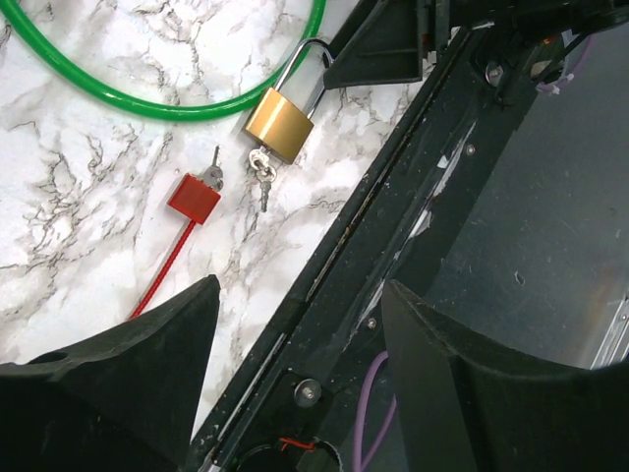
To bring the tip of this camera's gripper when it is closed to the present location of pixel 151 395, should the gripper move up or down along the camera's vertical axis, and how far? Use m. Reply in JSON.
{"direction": "down", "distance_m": 0.017}

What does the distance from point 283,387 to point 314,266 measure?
126 millimetres

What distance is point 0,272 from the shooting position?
282 mm

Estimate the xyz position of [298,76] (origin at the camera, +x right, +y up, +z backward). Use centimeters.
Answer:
(-1.8, 15.7, -36.7)

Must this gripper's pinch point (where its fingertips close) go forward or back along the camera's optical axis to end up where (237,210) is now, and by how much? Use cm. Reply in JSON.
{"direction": "forward", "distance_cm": 20.5}

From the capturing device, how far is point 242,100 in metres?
0.338

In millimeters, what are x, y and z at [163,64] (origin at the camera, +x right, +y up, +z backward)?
(-127, 146, -316)

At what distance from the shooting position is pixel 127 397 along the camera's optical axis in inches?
3.02

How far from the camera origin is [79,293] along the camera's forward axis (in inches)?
12.03

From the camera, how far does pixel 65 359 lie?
2.90 inches

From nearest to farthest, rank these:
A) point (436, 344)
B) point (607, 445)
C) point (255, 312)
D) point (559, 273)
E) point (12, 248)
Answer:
point (607, 445)
point (436, 344)
point (12, 248)
point (255, 312)
point (559, 273)

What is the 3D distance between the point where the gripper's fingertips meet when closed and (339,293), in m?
0.265

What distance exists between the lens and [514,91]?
0.485m

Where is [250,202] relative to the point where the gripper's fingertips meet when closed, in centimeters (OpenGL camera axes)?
(-5.6, 5.5, -20.9)

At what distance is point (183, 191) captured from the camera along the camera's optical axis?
31.4 cm

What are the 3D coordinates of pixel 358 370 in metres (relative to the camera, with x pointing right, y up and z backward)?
(0.045, -0.143, -0.423)

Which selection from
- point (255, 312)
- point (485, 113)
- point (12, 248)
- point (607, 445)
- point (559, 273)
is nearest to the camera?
point (607, 445)

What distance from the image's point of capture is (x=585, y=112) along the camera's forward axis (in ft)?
1.820

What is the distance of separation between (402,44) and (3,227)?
331 mm

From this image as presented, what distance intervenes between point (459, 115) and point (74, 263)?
1.400 ft

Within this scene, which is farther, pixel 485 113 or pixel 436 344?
pixel 485 113

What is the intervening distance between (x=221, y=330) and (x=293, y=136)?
192 millimetres

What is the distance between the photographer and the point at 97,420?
67 millimetres

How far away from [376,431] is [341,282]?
7.26 inches

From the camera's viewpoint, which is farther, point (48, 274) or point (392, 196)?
point (392, 196)

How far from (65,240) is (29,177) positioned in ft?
0.171
